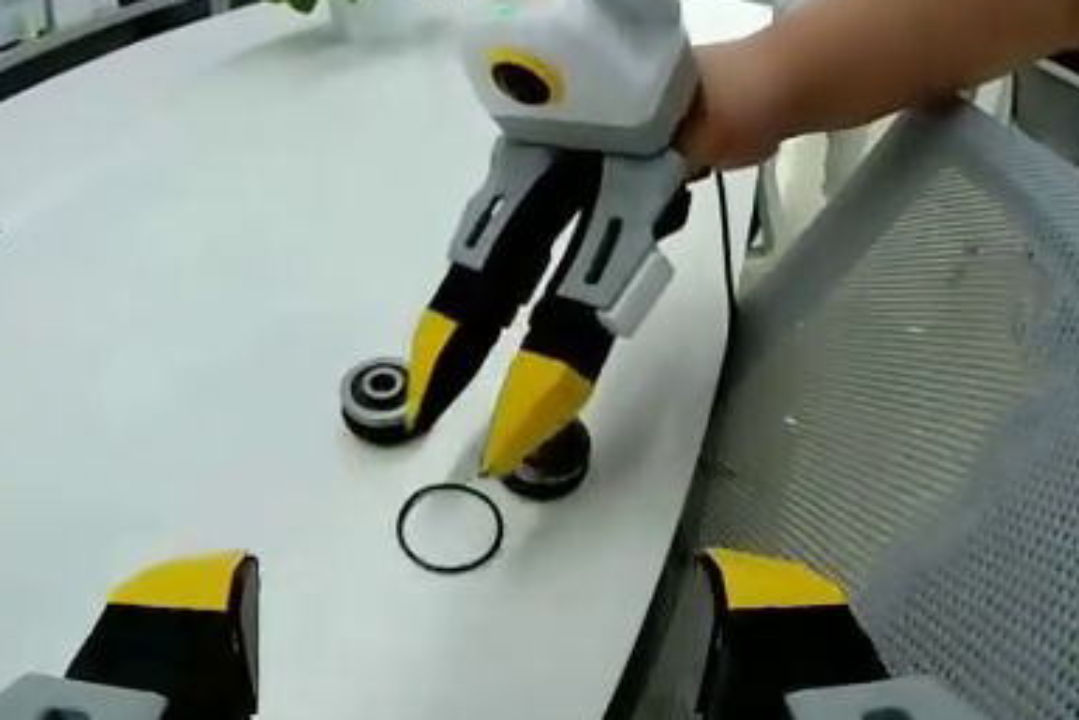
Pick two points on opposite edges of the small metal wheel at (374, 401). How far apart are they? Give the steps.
Actual size ≈ 3.9 cm
Edges: (371, 361), (378, 443)
Size in the image = √((378 - 371)² + (443 - 361)²) = 82 px
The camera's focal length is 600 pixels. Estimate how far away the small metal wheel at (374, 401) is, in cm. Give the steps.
Depth = focal length · actual size / size in the image = 600 · 3.9 / 82 = 28.5 cm
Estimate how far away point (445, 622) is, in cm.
20.0
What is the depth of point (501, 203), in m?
0.24
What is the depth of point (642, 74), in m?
0.18
